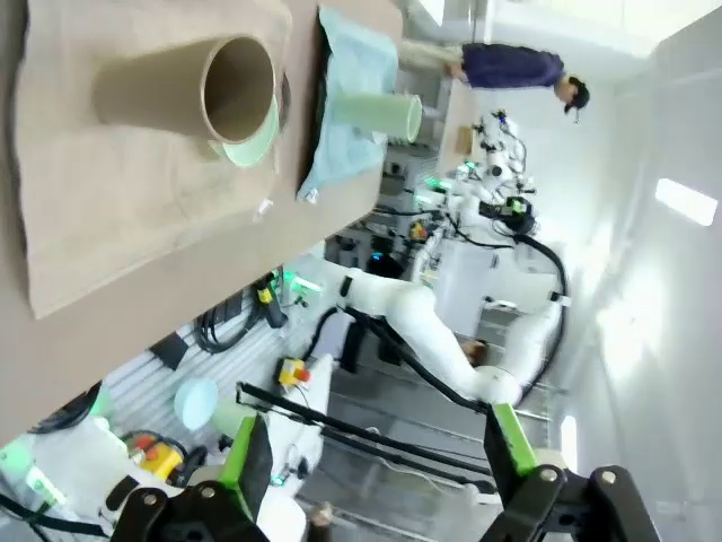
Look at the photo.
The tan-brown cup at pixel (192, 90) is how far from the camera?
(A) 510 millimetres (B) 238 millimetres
B
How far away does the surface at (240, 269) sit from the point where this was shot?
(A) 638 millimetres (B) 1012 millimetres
A
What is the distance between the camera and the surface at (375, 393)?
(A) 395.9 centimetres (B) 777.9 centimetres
A
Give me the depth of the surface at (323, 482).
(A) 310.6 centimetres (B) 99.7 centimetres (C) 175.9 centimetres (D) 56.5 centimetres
A
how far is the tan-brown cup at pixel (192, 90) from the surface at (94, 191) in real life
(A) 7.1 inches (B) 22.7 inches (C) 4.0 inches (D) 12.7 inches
A
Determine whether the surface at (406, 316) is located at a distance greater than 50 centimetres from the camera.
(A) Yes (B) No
A
